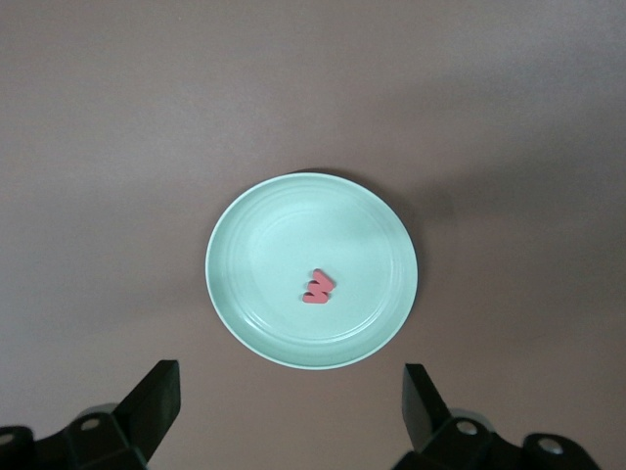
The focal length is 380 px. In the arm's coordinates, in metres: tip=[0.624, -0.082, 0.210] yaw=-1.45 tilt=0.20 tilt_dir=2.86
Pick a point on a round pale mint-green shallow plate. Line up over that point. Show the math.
Round pale mint-green shallow plate: pixel (296, 224)
Where the gripper would land: (322, 245)
Offset right in the image ≈ -0.024 m
Offset up in the image ≈ 0.021 m
Image right, in the arm's axes = (cos(yaw), sin(yaw)) = (cos(-1.45), sin(-1.45)) = (0.121, -0.993)
Image up, in the arm's axes = (-sin(yaw), cos(yaw)) = (0.993, 0.121)
Move = offset right * image right + offset up * image up = -0.024 * (0.121, -0.993) + 0.021 * (0.993, 0.121) = (0.018, 0.026) m
Target = tip + move = (0.624, -0.082) + (0.018, 0.026) = (0.642, -0.056) m
Length of the move = sqrt(0.018^2 + 0.026^2) = 0.032 m
Lined up before the move (within 0.02 m)? 0.032 >= 0.02, so no
